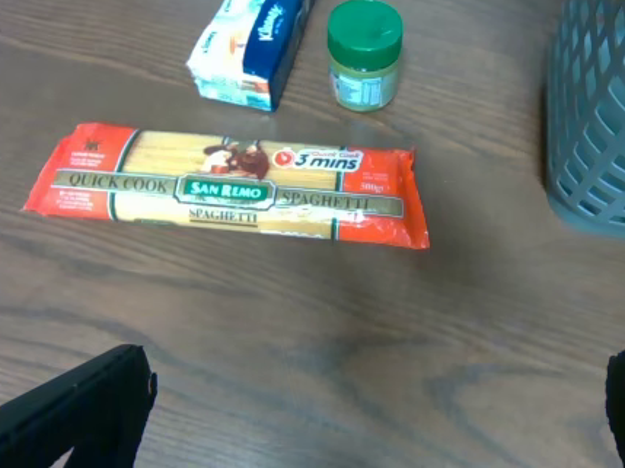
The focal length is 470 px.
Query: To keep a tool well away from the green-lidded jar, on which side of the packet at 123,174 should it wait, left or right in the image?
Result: left
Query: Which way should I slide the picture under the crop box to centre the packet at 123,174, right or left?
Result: right
